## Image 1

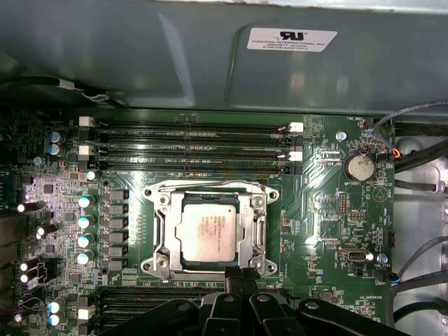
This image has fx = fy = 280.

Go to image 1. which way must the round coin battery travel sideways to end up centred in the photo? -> left
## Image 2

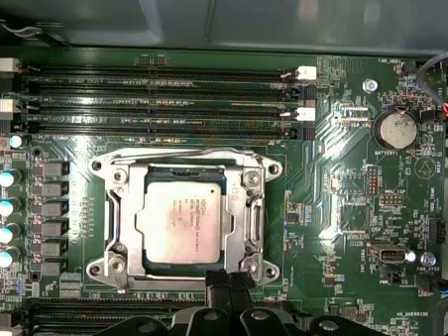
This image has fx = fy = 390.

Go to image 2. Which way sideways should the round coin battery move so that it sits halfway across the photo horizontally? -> left
